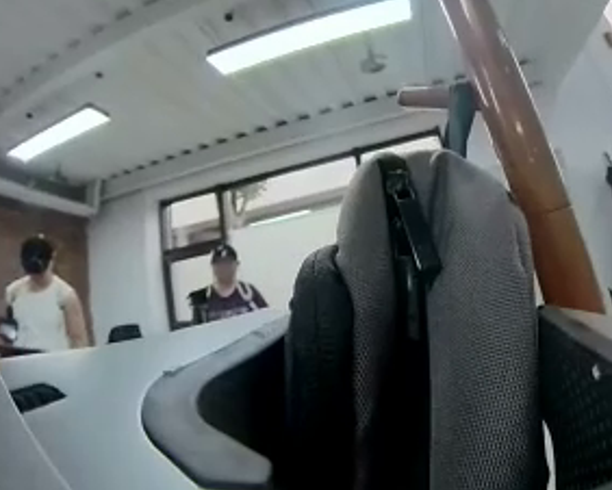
<question>Of the point at column 372, row 85 and the point at column 424, row 57, which is a longer way from the camera?</question>
<answer>the point at column 372, row 85</answer>
<question>Of the point at column 435, row 83 and the point at column 313, row 124, which is a longer way from the camera?</question>
<answer>the point at column 313, row 124</answer>
<question>Of the point at column 424, row 1 and the point at column 126, row 126, which is a longer way from the camera?</question>
<answer>the point at column 126, row 126</answer>
<question>depth from camera for the point at column 450, row 63</question>
<answer>about 2.38 meters</answer>
